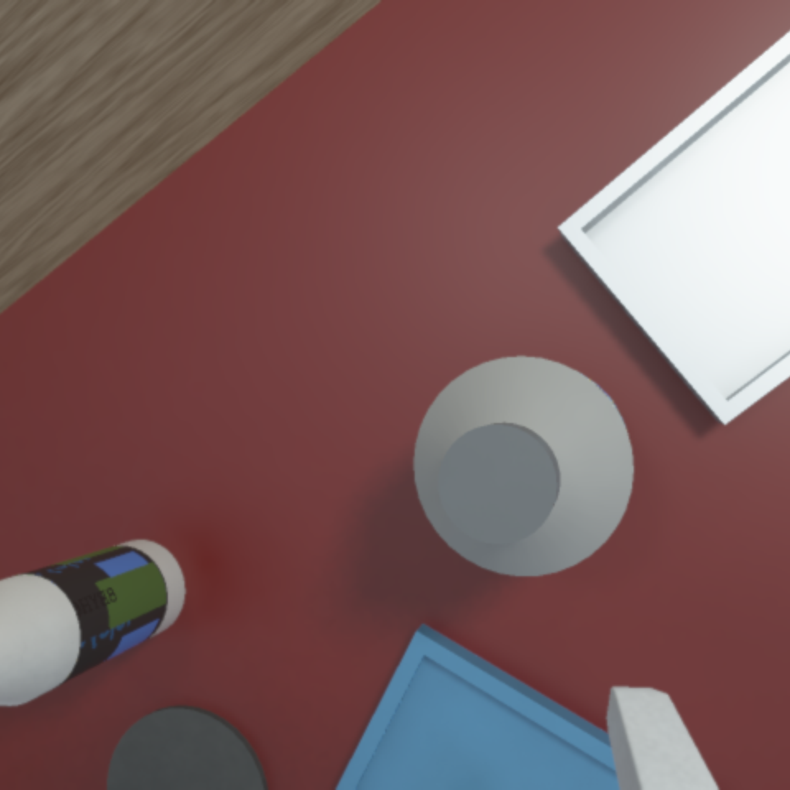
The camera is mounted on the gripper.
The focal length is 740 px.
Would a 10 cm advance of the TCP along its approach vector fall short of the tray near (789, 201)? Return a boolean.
True
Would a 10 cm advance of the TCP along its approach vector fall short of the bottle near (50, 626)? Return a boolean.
True
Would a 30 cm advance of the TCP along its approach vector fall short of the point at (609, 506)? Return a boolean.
False
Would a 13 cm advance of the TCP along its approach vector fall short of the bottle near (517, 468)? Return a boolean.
False
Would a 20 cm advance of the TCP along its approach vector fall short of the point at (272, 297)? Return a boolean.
True
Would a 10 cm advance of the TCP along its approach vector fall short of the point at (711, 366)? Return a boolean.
True
